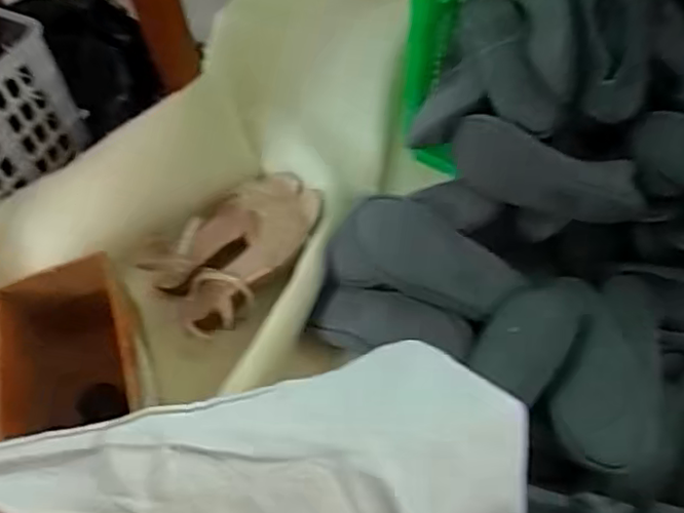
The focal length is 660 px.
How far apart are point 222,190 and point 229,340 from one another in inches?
8.56

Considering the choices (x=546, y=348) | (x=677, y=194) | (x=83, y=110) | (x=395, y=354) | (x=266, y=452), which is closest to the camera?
(x=266, y=452)

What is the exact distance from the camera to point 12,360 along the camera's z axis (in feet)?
2.697

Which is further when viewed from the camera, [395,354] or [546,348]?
[546,348]

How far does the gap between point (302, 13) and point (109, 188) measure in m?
0.431

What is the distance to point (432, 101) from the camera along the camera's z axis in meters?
0.830

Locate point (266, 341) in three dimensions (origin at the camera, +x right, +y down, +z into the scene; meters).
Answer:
(-0.098, 0.110, 0.853)

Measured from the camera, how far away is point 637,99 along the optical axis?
774mm

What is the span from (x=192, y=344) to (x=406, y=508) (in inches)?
22.64

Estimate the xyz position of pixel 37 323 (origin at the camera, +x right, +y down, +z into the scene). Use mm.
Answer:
(-378, 83, 816)

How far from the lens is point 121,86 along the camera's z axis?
1010 millimetres

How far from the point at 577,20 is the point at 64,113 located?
0.736 meters

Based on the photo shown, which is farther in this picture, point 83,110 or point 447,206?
point 83,110

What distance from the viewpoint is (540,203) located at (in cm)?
82.4

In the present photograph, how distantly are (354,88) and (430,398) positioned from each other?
800mm

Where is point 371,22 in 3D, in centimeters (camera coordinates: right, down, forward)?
(4.9, -39.5, 110.8)

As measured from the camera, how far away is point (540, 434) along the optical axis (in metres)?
0.708

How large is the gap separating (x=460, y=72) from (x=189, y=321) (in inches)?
19.07

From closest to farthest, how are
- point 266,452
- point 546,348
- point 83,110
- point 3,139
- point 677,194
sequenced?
point 266,452 → point 546,348 → point 677,194 → point 3,139 → point 83,110

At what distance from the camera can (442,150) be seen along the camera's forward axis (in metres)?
1.024

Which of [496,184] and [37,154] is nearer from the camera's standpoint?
[496,184]

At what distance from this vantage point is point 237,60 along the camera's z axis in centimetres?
107.4

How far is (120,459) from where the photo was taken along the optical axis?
1.241ft
